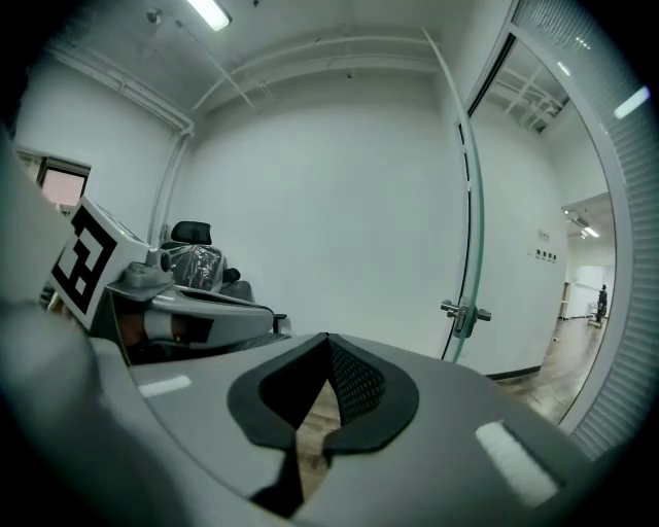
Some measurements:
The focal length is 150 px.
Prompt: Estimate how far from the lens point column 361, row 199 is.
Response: 113.2 cm

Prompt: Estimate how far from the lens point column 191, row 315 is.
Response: 8.4 cm

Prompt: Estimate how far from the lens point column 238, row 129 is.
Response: 143.3 cm

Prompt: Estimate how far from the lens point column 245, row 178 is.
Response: 137.5 cm

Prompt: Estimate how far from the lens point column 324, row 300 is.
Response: 120.1 cm

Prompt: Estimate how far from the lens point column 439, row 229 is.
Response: 98.0 cm

